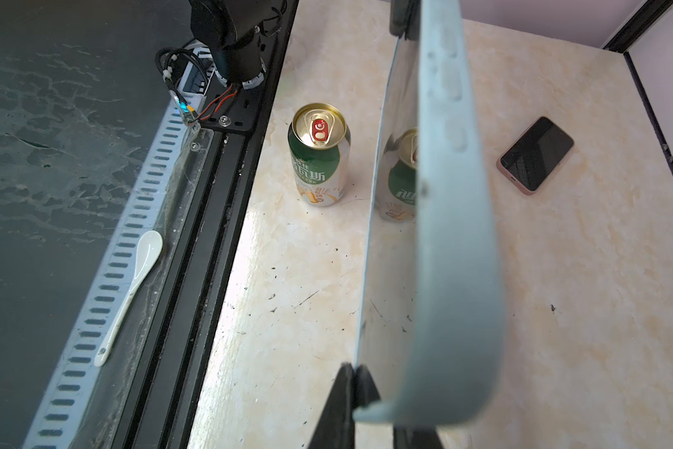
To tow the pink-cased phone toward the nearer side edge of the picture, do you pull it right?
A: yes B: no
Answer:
A
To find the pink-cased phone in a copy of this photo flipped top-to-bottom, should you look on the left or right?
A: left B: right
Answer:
B
